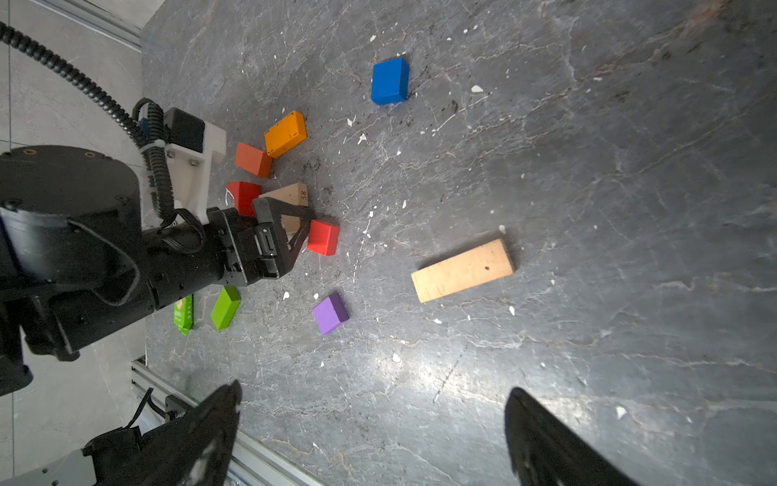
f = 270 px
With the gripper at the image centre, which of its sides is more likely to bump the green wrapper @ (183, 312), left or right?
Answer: left
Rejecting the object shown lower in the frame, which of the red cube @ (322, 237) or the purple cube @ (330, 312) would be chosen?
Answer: the red cube
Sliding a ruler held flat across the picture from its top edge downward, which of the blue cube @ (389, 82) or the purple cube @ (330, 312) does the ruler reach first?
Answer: the blue cube
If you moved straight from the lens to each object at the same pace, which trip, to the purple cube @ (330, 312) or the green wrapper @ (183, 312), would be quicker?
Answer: the purple cube
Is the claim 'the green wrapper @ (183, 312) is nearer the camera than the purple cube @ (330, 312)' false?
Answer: yes
